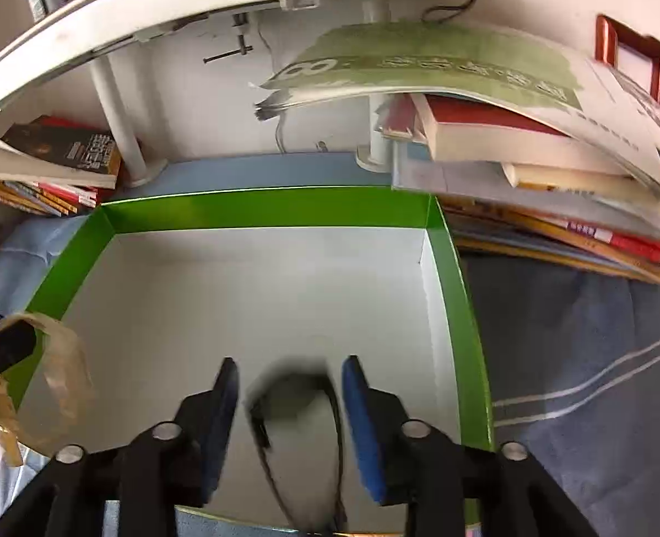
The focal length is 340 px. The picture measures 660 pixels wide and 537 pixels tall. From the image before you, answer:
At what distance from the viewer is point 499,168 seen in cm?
21.7

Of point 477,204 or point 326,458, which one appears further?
point 477,204

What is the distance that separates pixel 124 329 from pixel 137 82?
0.38 meters

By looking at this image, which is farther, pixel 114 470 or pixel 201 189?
pixel 201 189

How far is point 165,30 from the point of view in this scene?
0.603ft

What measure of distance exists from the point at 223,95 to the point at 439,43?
0.32m

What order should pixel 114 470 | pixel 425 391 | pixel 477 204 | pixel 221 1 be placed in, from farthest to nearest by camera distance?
pixel 477 204
pixel 425 391
pixel 221 1
pixel 114 470

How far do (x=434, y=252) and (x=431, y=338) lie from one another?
0.188 feet

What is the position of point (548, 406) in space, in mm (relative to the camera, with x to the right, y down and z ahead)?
(146, 87, 176)

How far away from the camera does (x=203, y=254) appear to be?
265 millimetres

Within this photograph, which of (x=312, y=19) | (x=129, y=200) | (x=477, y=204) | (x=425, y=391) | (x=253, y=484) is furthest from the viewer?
(x=312, y=19)

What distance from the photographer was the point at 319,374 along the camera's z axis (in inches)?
8.12

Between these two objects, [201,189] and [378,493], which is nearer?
[378,493]

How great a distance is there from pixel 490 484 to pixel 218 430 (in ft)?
0.23

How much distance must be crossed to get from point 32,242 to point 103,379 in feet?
1.01

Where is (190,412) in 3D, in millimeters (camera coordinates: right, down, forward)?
(-37, 39, 79)

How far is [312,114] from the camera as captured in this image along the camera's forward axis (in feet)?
1.41

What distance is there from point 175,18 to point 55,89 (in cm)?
49.6

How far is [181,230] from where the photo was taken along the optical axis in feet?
0.84

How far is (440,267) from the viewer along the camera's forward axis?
0.21 meters

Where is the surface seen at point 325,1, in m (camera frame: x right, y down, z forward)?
(0.005, -0.316, 0.310)

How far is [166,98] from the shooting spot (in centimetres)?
40.9

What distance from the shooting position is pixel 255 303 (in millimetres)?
243
